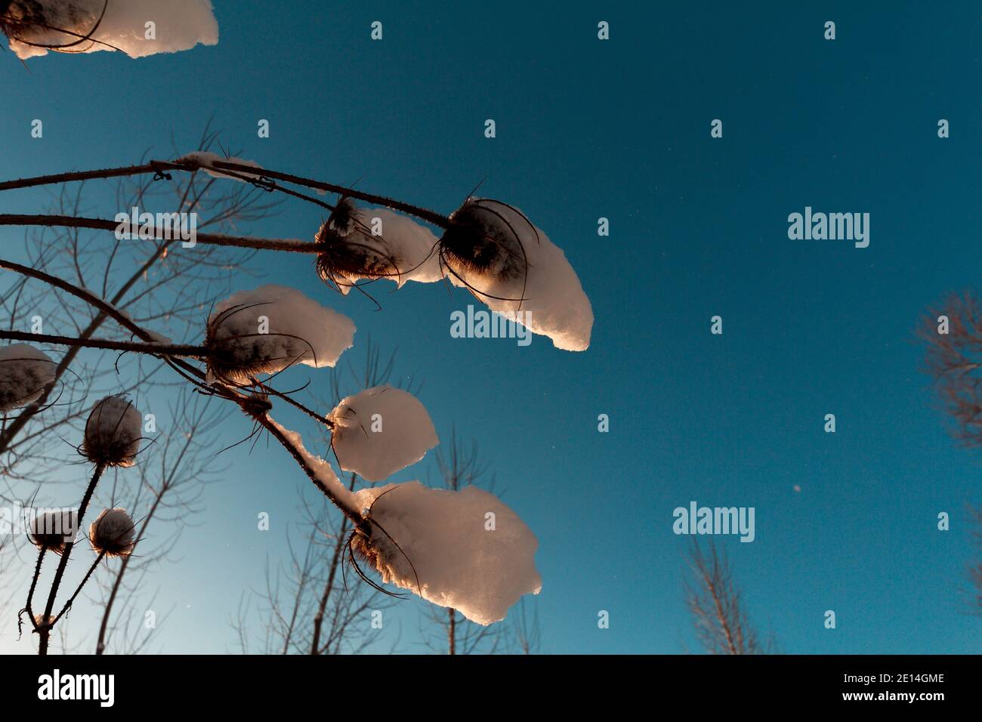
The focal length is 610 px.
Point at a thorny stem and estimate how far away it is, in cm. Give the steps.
Pixel: (63, 564)
Opposite edges: (38, 652), (98, 464)
Size in the image = sqrt((98 - 38)^2 + (652 - 464)^2) = 197 px
Physical size: about 12.5 cm
Distance = focal length * physical size / size in the image = 610 * 12.5 / 197 = 38.7 cm
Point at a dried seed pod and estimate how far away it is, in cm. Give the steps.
Pixel: (271, 334)
Opposite edges: (205, 344), (353, 324)
Size in the image = sqrt((353 - 205)^2 + (344 - 324)^2) = 149 px
Physical size: about 8.1 cm
Distance = focal length * physical size / size in the image = 610 * 8.1 / 149 = 33.2 cm
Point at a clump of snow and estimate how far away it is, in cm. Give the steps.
Pixel: (451, 546)
Opposite edges: (356, 499), (541, 585)
Size in the image = sqrt((541 - 356)^2 + (585 - 499)^2) = 204 px
Physical size: about 10.4 cm
Distance = focal length * physical size / size in the image = 610 * 10.4 / 204 = 31.1 cm
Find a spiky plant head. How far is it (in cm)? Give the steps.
Pixel: (352, 248)
Opposite edges: (328, 216), (374, 278)
Size in the image = sqrt((374 - 328)^2 + (278 - 216)^2) = 77 px
Physical size: about 4.8 cm
Distance = focal length * physical size / size in the image = 610 * 4.8 / 77 = 38.0 cm
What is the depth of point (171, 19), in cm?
32.3
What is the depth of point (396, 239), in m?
0.376
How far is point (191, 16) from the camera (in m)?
0.326
